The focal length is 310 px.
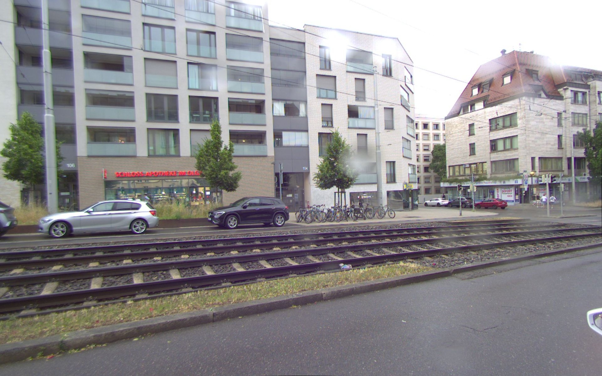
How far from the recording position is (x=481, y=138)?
4896cm

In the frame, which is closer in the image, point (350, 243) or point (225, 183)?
point (350, 243)

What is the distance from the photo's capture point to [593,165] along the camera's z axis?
4209cm

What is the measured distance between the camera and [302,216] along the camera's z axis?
1962 centimetres

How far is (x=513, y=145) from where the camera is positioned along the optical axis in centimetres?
4429

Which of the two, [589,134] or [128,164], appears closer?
[128,164]

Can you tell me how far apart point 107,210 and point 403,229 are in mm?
12798

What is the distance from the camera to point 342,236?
35.1ft

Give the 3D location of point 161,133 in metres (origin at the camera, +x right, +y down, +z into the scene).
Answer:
(-12.38, -4.73, 26.85)

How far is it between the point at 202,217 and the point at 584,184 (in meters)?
57.7

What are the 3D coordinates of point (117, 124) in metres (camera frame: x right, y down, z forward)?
(-15.27, -5.19, 25.30)

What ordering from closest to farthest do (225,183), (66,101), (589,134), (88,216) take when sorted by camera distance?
(88,216)
(225,183)
(66,101)
(589,134)

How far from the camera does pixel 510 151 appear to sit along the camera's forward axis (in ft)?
147

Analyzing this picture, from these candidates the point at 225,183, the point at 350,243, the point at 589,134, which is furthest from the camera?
the point at 589,134

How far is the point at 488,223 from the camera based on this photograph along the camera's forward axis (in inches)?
686

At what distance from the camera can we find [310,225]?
53.0 ft

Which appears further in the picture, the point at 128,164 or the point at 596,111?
the point at 596,111

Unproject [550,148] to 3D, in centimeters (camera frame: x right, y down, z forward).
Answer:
(3602, -593, 4498)

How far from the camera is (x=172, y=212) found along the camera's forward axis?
1687 cm

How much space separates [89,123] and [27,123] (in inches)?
289

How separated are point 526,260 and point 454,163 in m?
52.5

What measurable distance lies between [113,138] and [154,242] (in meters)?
22.9

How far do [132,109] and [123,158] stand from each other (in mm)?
4002
